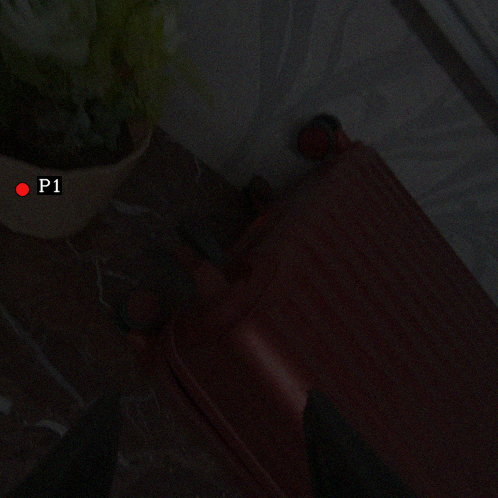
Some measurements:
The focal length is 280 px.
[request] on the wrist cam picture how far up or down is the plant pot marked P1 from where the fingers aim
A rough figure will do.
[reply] 22 millimeters up
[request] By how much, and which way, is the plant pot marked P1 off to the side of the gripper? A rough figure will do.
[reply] 161 millimeters to the left
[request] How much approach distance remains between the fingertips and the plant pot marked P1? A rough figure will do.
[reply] 171 millimeters
